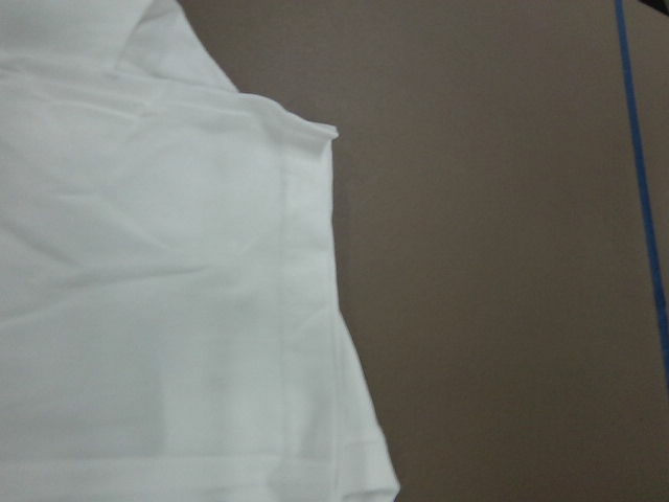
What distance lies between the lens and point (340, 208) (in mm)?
254

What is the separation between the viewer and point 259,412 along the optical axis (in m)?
0.216

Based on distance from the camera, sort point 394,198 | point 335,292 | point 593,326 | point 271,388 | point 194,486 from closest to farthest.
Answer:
1. point 194,486
2. point 271,388
3. point 335,292
4. point 394,198
5. point 593,326

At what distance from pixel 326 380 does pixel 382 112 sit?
0.503 ft

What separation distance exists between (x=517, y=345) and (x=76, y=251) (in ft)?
0.756

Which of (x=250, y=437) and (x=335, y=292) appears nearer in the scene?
(x=250, y=437)

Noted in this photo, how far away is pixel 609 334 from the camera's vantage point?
0.995 ft

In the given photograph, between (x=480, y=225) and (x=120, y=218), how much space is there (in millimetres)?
194

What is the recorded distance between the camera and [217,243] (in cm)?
22.6

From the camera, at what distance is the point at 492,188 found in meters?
0.296

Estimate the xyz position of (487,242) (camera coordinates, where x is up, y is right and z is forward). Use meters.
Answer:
(0.004, 0.089, 0.285)

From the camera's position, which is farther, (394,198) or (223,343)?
(394,198)

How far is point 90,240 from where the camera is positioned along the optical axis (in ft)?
0.684

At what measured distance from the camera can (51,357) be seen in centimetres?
19.4

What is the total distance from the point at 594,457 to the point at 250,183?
0.802ft

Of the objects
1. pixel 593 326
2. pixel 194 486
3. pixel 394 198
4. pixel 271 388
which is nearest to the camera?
pixel 194 486

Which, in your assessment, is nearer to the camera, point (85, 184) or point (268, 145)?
point (85, 184)

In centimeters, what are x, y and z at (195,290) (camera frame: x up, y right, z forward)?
(-1.8, -6.3, 21.8)

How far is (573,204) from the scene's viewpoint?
31.9 centimetres

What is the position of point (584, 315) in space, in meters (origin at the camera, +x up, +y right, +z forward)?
(-0.041, 0.154, 0.299)

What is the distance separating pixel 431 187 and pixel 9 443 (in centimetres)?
23.1

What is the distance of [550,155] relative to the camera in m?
0.323

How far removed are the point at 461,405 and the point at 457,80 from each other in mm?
198
